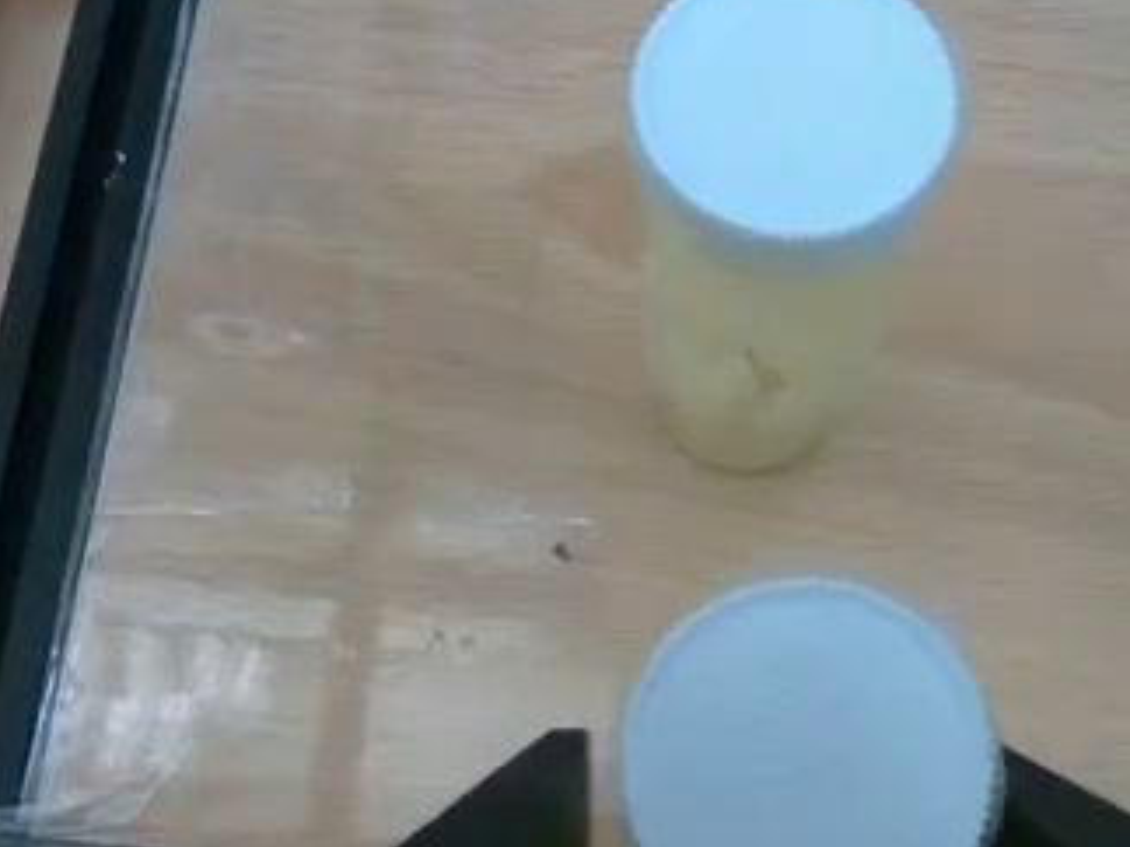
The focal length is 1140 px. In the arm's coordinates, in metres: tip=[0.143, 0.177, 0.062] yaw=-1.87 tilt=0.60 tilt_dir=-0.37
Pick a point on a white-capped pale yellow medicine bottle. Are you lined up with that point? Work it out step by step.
White-capped pale yellow medicine bottle: at (806, 768)
Where the gripper would land if lowered straight down: (754, 793)
Offset right in the picture ≈ -0.001 m
Offset up in the picture ≈ -0.001 m
Picture right, in the arm's axes = (cos(yaw), sin(yaw)) = (cos(-1.87), sin(-1.87)) = (-0.295, -0.956)
Picture up, in the arm's axes = (-sin(yaw), cos(yaw)) = (0.956, -0.295)
Move = offset right * picture right + offset up * picture up = -0.001 * (-0.295, -0.956) + (-0.001) * (0.956, -0.295) = (-0.001, 0.001) m
Goal = tip + move = (0.143, 0.177) + (-0.001, 0.001) = (0.142, 0.178) m
Distance to move = sqrt((-0.001)^2 + 0.001^2) = 0.001 m
Lined up (within 0.02 m)? 0.001 < 0.02, so yes
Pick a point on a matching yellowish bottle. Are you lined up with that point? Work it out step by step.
Matching yellowish bottle: at (788, 197)
Where the gripper would land if lowered straight down: (754, 793)
Offset right in the picture ≈ -0.001 m
Offset up in the picture ≈ 0.043 m
Picture right, in the arm's axes = (cos(yaw), sin(yaw)) = (cos(-1.87), sin(-1.87)) = (-0.295, -0.956)
Picture up, in the arm's axes = (-sin(yaw), cos(yaw)) = (0.956, -0.295)
Move = offset right * picture right + offset up * picture up = -0.001 * (-0.295, -0.956) + 0.043 * (0.956, -0.295) = (0.041, -0.012) m
Goal = tip + move = (0.143, 0.177) + (0.041, -0.012) = (0.184, 0.165) m
Distance to move = sqrt(0.041^2 + (-0.012)^2) = 0.043 m
Lined up (within 0.02 m)? 0.043 >= 0.02, so no
